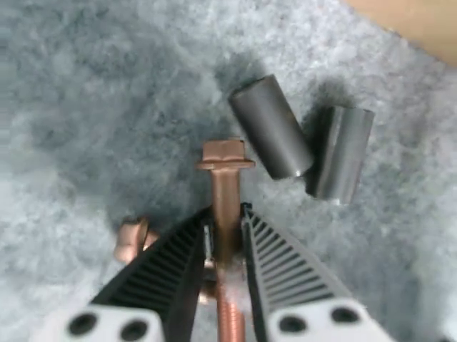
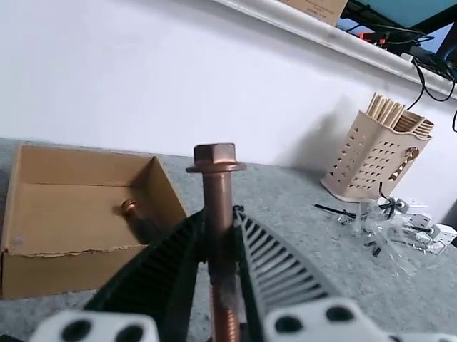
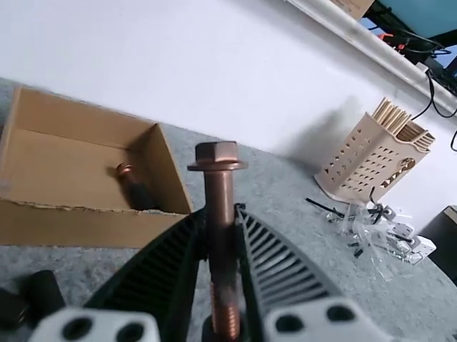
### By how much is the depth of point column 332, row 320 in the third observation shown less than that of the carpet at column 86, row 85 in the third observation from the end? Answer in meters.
0.042

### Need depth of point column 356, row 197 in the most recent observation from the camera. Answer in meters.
0.660

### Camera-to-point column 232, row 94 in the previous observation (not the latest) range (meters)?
0.523

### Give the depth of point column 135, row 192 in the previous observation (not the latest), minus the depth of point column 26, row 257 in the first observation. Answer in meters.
0.285

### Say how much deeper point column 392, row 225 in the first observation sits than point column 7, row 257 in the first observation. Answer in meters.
0.023

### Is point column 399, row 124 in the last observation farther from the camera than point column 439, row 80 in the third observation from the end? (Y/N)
Y

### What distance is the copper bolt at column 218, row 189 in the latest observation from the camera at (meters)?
0.118

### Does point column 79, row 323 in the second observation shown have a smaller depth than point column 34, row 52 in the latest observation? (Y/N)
Y

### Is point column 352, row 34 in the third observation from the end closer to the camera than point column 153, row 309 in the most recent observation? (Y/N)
N

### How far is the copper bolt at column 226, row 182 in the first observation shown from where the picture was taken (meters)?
0.115

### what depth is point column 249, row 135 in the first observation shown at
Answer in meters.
0.122

